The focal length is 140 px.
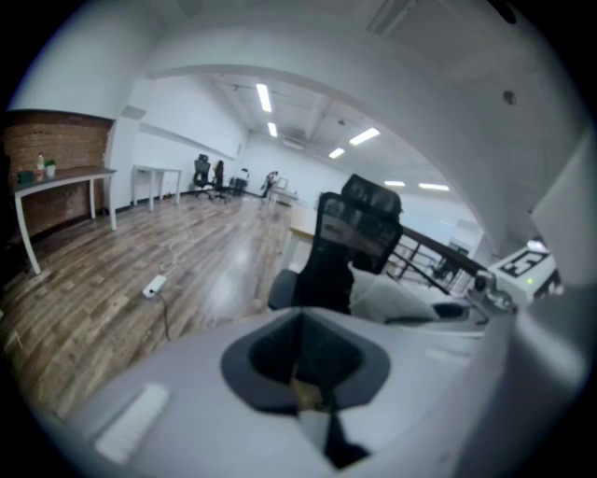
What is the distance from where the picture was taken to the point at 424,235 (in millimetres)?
766

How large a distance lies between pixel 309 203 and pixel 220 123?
170.14 inches

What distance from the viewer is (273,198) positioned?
210.97 inches

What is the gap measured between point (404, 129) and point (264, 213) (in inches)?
137.12

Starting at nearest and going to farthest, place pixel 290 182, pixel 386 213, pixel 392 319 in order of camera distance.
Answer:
pixel 392 319 < pixel 386 213 < pixel 290 182

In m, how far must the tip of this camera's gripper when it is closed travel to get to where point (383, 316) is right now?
0.08

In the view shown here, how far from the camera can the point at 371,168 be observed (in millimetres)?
5245

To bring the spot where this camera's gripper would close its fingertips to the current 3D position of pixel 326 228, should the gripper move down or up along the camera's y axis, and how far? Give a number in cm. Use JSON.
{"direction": "up", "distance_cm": 11.1}

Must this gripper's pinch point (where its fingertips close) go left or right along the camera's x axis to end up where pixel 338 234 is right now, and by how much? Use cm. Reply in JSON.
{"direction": "right", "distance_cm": 19.2}

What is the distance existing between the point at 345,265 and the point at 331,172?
19.214 ft

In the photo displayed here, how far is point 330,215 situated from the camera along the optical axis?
0.71 meters

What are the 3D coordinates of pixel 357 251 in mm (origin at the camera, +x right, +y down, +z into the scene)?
(310, 65, 715)

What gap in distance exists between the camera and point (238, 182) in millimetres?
4875

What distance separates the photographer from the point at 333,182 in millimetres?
5707

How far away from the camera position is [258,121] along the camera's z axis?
13.987ft

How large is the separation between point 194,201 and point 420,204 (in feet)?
24.38

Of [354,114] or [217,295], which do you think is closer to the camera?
[217,295]

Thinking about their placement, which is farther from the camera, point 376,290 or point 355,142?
point 355,142

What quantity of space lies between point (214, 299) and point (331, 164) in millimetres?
6210

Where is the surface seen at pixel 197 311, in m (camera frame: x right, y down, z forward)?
(-0.718, 0.505, 0.789)

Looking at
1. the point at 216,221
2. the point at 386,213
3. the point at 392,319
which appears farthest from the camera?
the point at 216,221

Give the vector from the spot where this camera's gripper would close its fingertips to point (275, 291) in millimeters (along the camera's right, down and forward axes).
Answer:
(-86, 117, 325)

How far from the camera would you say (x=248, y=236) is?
2.14 metres

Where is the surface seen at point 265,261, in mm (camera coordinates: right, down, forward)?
(-421, 275, 1675)

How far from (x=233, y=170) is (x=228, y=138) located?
152.2cm

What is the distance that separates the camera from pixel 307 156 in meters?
5.40

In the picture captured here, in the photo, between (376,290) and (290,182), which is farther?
(290,182)
